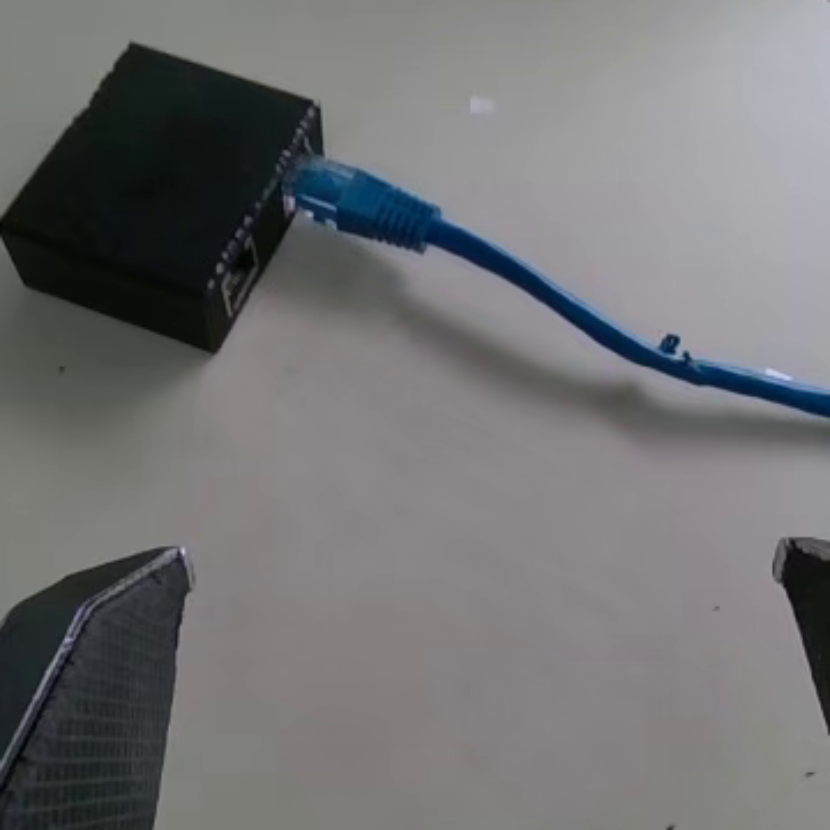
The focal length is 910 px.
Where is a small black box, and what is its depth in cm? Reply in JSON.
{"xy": [151, 220], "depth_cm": 18.0}
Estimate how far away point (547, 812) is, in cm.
15.4
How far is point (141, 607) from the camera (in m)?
0.087
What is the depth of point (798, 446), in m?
0.187
